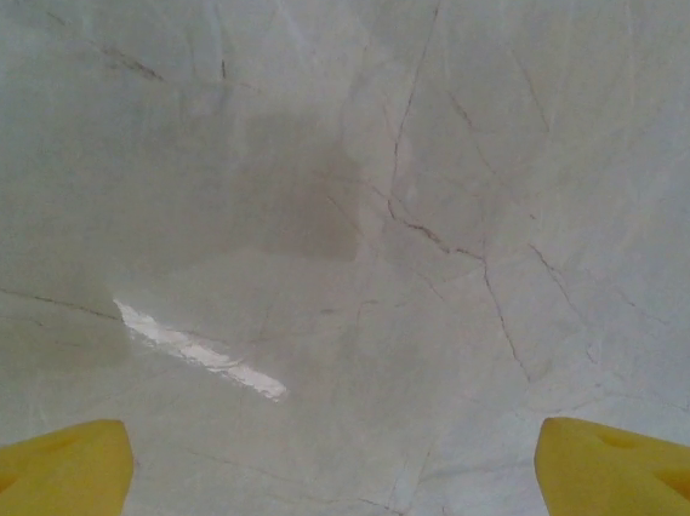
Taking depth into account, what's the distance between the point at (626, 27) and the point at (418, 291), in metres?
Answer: About 0.080 m
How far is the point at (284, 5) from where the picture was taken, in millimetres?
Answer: About 85 mm
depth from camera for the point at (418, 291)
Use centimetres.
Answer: About 12.7 cm
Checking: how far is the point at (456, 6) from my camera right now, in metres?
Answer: About 0.097 m
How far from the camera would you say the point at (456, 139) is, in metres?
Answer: About 0.111 m
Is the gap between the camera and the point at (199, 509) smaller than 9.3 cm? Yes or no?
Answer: No
